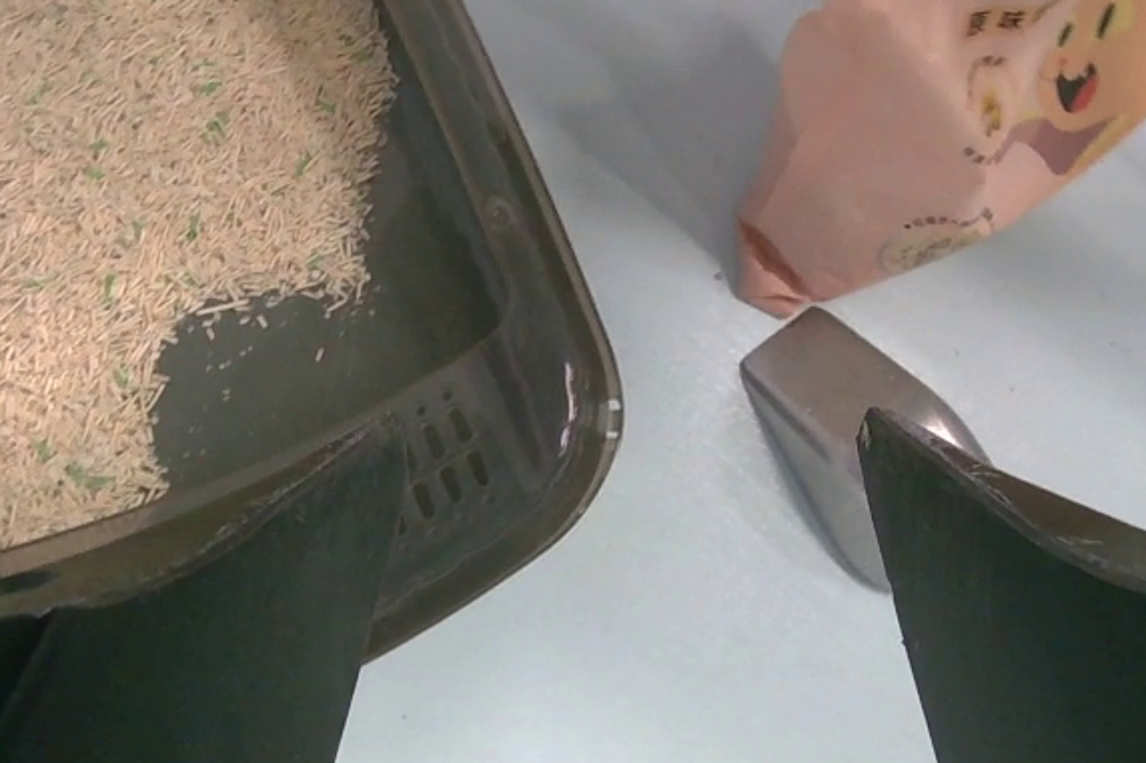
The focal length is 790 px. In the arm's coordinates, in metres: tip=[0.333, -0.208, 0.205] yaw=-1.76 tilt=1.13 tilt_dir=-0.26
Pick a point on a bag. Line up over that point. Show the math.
Bag: pixel (960, 93)
Going straight down, the gripper lands at: (584, 456)
Error right in the picture ≈ 0.115 m
Error up in the picture ≈ 0.113 m
Picture right, in the arm's axes = (cos(yaw), sin(yaw)) = (cos(-1.76), sin(-1.76)) = (-0.188, -0.982)
Picture up, in the arm's axes = (-sin(yaw), cos(yaw)) = (0.982, -0.188)
Move = error right × picture right + error up × picture up = 0.115 × (-0.188, -0.982) + 0.113 × (0.982, -0.188) = (0.089, -0.134) m
Goal = tip + move = (0.333, -0.208) + (0.089, -0.134) = (0.422, -0.342) m
Distance to move = √(0.089² + (-0.134)²) = 0.161 m
Lined up before moving (within 0.02 m)? 0.161 ≥ 0.02, so no
